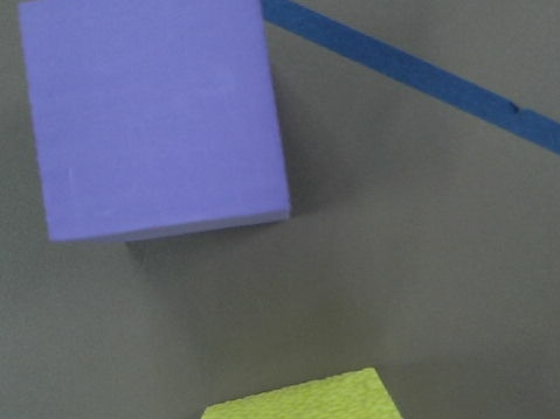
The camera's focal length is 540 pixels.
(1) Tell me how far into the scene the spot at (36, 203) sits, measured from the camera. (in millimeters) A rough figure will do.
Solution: approx. 197 mm
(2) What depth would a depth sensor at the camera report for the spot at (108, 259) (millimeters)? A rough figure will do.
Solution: approx. 196 mm
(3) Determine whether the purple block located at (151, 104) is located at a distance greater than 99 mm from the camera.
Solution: yes
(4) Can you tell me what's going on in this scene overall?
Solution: A purple block sits on a plain grey surface at the upper left, and part of a textured yellow-green object shows at the bottom edge. A strip of blue, which looks like tape, runs diagonally across the upper right.
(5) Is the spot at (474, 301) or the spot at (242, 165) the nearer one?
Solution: the spot at (242, 165)
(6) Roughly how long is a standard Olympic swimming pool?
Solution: 50 metres
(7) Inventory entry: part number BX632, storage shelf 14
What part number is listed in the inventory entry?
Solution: BX632
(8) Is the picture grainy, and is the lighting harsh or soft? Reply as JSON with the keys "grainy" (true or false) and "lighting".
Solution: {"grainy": true, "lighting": "soft"}
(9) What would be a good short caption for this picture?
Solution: Colourful shapes on a grey surface
